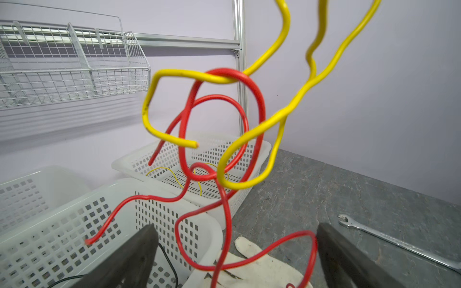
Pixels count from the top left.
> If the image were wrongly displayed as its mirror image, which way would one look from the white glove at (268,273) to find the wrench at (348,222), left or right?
left
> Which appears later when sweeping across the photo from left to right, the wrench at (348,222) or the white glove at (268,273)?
the wrench
